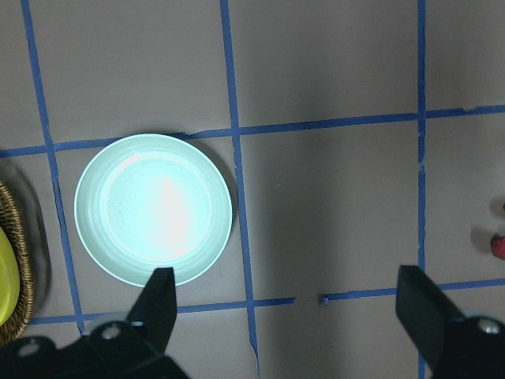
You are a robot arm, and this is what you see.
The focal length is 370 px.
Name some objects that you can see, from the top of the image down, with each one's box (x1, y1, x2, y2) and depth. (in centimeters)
light green plate: [74, 134, 232, 287], 47.8 cm
brown wicker basket: [0, 181, 35, 347], 46.6 cm
yellow oval object: [0, 227, 20, 325], 45.9 cm

